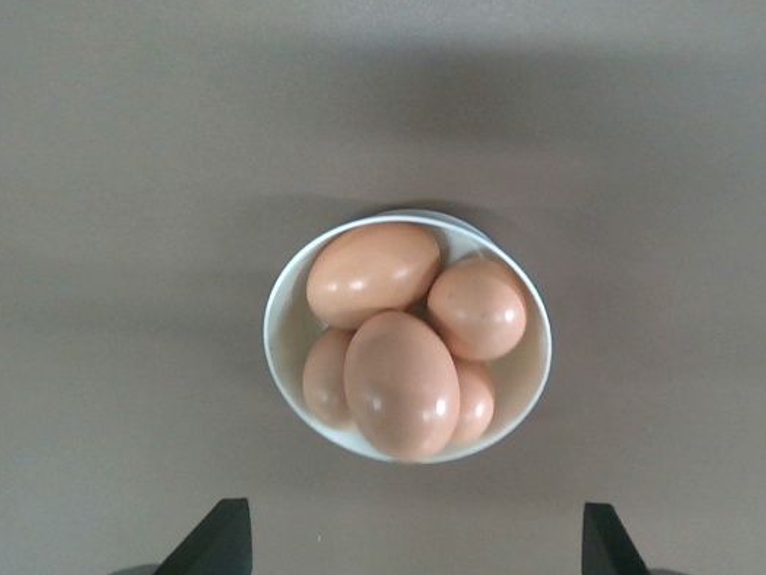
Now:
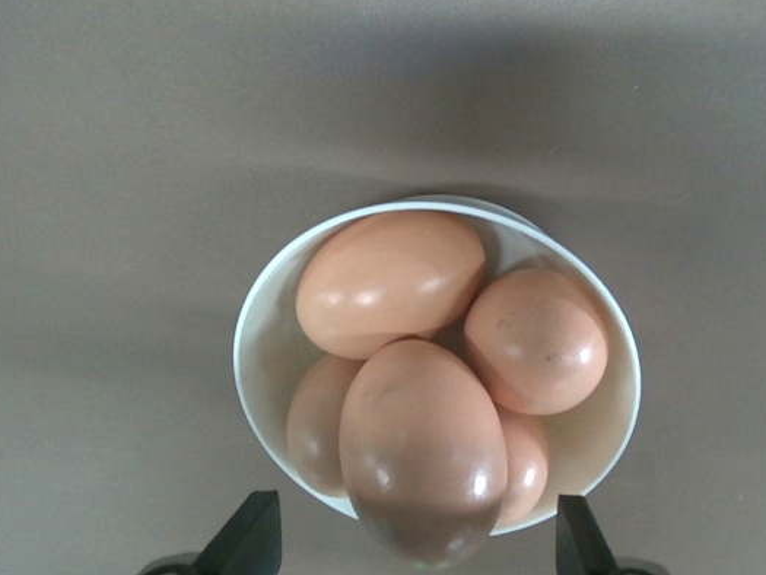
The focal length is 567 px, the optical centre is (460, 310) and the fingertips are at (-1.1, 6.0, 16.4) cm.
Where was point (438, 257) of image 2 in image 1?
[406, 254]
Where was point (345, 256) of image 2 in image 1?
[340, 256]
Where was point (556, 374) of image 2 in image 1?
[490, 329]
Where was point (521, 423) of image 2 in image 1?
[471, 368]
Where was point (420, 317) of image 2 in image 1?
[395, 295]
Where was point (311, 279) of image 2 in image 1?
[316, 274]
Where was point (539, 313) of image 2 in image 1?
[477, 288]
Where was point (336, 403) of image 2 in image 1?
[339, 361]
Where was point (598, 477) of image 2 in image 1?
[529, 405]
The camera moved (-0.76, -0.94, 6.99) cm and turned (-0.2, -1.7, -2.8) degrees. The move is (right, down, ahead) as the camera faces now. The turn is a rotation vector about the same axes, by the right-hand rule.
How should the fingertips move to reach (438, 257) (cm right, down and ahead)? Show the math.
Same point in image 1: (406, 254)
Lens distortion: small
Without the rotation = (406, 254) rotated by (0.2, 1.7, 2.8) degrees = (426, 250)
Shift in x = 426 − 438 = -12 px
Pixels from centre = 426 − 460 = -34 px
Depth = (focal length × move right − pixels from centre × move ahead) ÷ shift = (567 × (-0.76) − (-34) × 6.99) ÷ (-12) = (-430.92 − (-237.66)) ÷ (-12) = -193.26 ÷ (-12) = 16.1 cm
Right of the camera = (x − centre x) × depth ÷ focal length = (438 − 460) × 16.1 ÷ 567 = -0.6 cm
Down from the camera = (y − centre y) × depth ÷ focal length = (257 − 310) × 16.1 ÷ 567 = -1.5 cm
Offset = (right, down, depth) − fingertips = (-0.6, -1.5, 16.1) − (-1.1, 6.0, 16.4) = (0.5, -7.5, -0.3) cm
Is that point where the fingertips would close? no
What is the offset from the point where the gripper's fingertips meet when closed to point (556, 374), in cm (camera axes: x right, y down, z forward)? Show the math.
Same point in image 1: (490, 329)
Lens distortion: small
Without the rotation = (490, 329) rotated by (0.2, 1.7, 2.8) degrees = (506, 329)
Shift in x = 506 − 556 = -50 px
Pixels from centre = 506 − 460 = 46 px
Depth = (focal length × move right − pixels from centre × move ahead) ÷ shift = (567 × (-0.76) − 46 × 6.99) ÷ (-50) = (-430.92 − 321.54) ÷ (-50) = -752.46 ÷ (-50) = 15.0 cm
Right of the camera = (x − centre x) × depth ÷ focal length = (556 − 460) × 15.0 ÷ 567 = 2.5 cm
Down from the camera = (y − centre y) × depth ÷ focal length = (374 − 310) × 15.0 ÷ 567 = 1.7 cm
Offset = (right, down, depth) − fingertips = (2.5, 1.7, 15.0) − (-1.1, 6.0, 16.4) = (3.6, -4.3, -1.4) cm
Is that point where the fingertips would close? no
